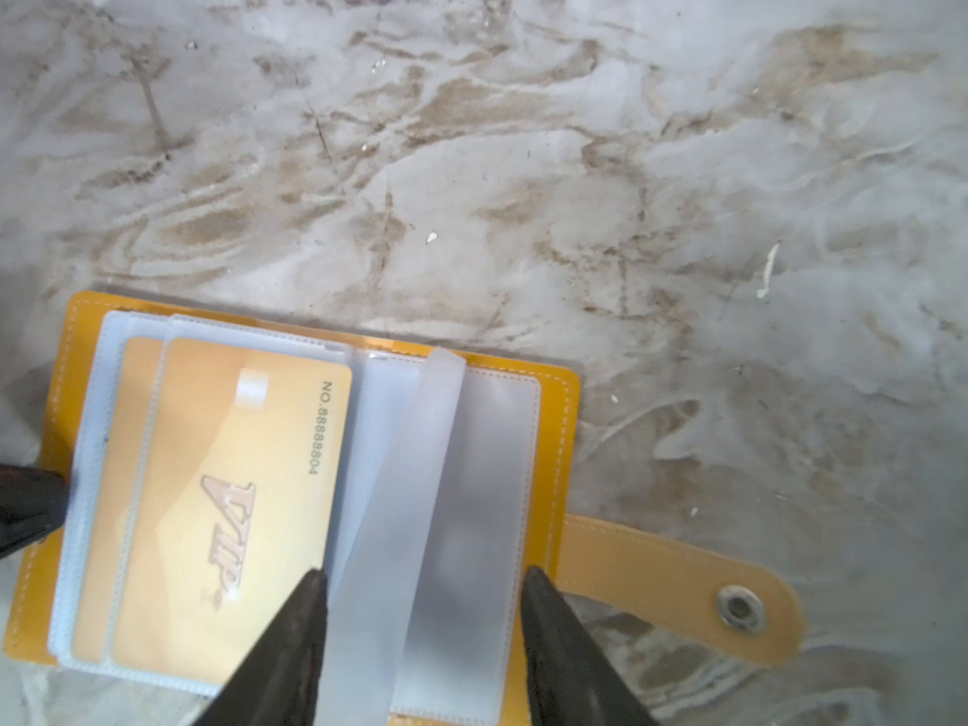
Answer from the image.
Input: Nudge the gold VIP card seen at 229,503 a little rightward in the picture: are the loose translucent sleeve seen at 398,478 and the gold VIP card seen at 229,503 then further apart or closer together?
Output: closer together
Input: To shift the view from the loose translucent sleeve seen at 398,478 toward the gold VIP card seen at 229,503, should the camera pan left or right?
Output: left
